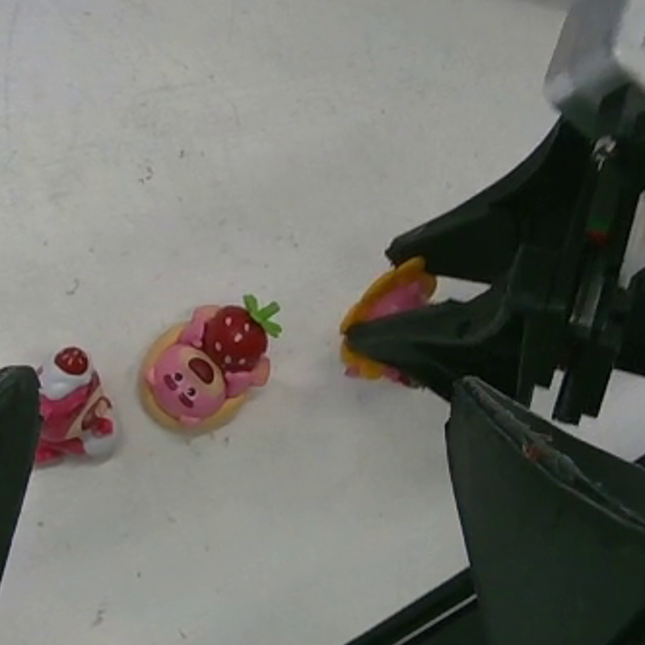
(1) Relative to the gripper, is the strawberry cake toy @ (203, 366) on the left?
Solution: yes
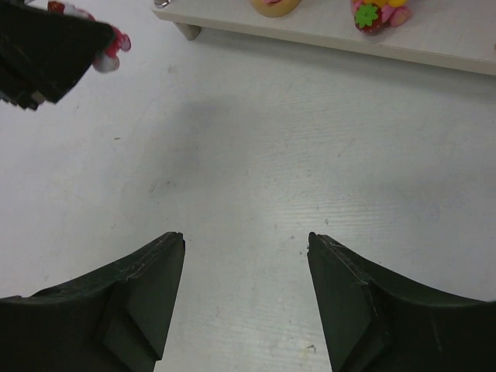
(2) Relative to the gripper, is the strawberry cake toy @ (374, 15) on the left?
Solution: no
